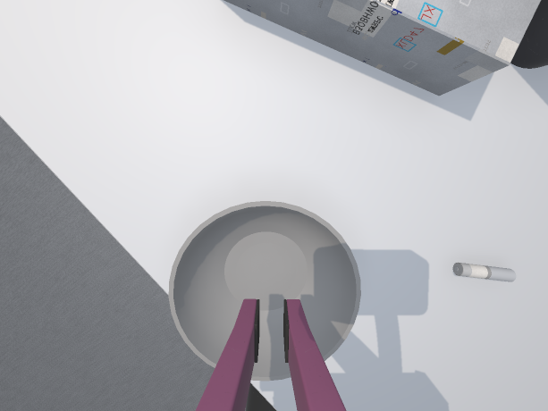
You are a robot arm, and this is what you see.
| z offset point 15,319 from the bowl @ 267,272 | 0.891 metres |
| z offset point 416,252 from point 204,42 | 0.026 metres |
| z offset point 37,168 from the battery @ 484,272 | 0.801 metres |
